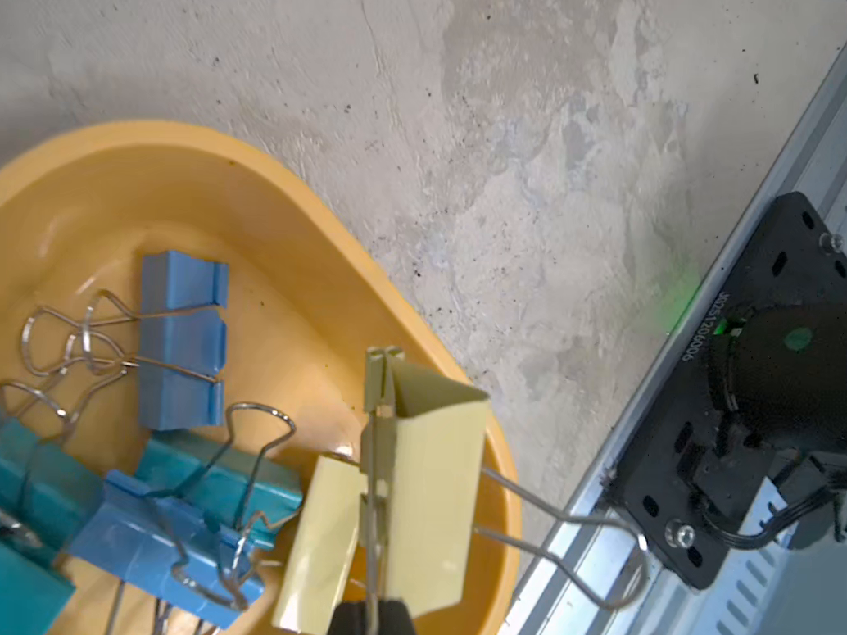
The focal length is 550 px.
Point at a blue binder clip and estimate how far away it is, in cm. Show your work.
Location: (151, 541)
Edge pixels: (96, 511), (260, 595)
Size in pixels = √((260 - 96)² + (595 - 511)²) = 184 px
Actual size ≈ 5.2 cm
Depth = focal length · actual size / size in pixels = 550 · 5.2 / 184 = 15.5 cm
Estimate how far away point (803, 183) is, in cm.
31.9
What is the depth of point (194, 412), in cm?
17.4
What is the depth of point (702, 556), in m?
0.259
